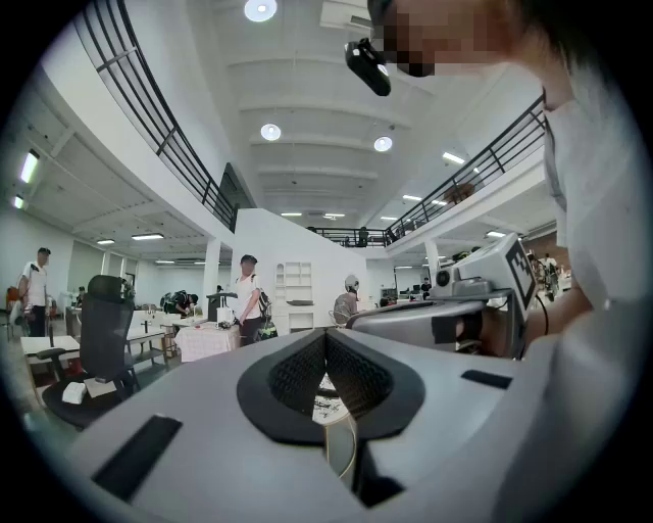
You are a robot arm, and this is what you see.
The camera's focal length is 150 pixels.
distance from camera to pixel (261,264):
384 cm
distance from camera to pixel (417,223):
535 cm
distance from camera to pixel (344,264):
445 cm
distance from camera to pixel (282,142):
422 cm
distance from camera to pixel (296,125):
375 cm
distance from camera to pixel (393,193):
648 cm
